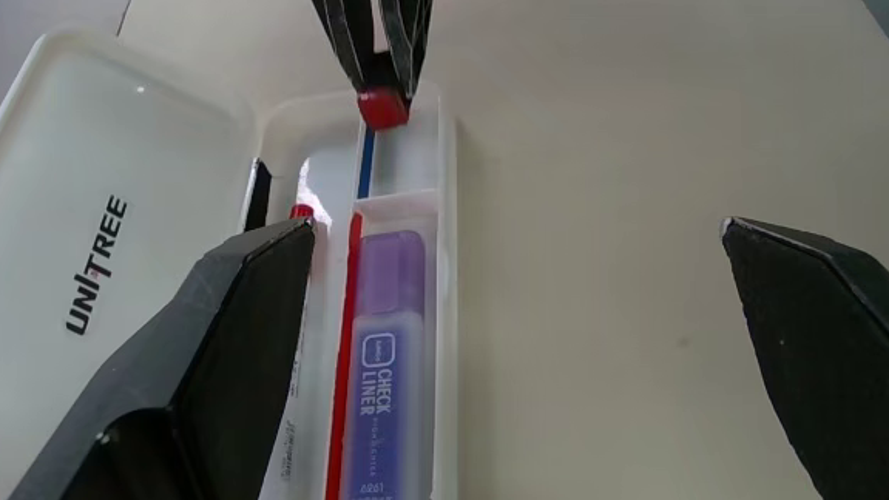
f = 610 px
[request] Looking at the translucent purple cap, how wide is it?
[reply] Approximately 1.0 in
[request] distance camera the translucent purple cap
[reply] Approximately 9.4 in
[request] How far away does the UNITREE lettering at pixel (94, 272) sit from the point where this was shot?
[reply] Approximately 8.4 in
